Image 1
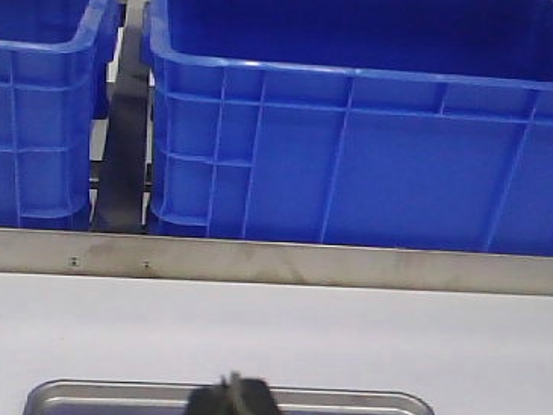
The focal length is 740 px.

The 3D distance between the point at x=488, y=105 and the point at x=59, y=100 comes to 12.1 inches.
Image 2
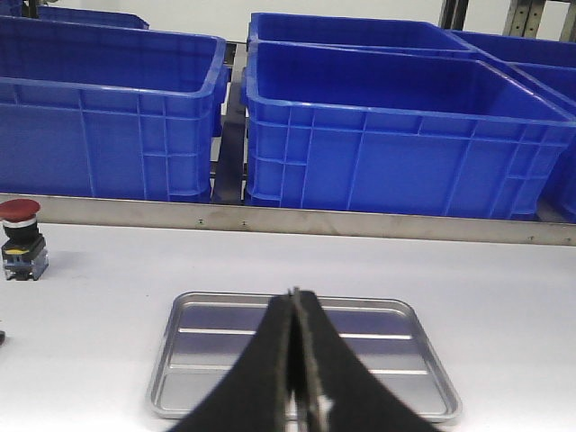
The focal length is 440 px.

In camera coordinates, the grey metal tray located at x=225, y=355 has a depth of 14.8 inches.
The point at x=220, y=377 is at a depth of 13.9 inches.
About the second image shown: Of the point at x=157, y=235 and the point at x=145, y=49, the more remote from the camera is the point at x=145, y=49.
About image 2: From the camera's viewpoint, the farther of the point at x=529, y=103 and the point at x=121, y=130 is the point at x=529, y=103.
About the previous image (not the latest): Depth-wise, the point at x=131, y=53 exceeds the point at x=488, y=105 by 16.0 inches.
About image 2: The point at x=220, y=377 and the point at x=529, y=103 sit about 23.2 inches from each other.
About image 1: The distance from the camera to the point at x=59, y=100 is 20.5 inches.
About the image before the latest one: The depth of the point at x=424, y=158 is 22.8 inches.
